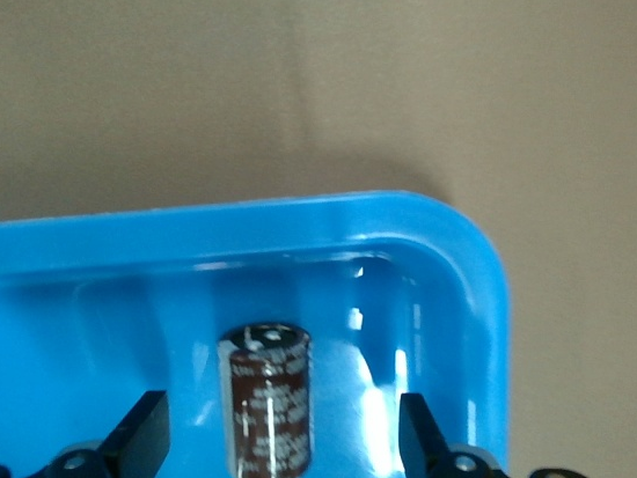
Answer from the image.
[request] whats closer to the camera the dark brown capacitor at pixel [270, 404] or the tray floor at pixel [75, 342]
[reply] the dark brown capacitor
[request] Which is the more faraway one, the spot at pixel [67, 251] or the spot at pixel [171, 401]?
[reply] the spot at pixel [171, 401]
[request] Could you estimate how far the spot at pixel [229, 149] is from the camera?
[reply] 15.1 cm
[request] Work out how far the tray floor at pixel [75, 342] is from the dark brown capacitor at pixel [270, 404].
[reply] 7.7 cm
[request] How far is the spot at pixel [451, 359] from where the picture was taken?
[reply] 14.0 cm
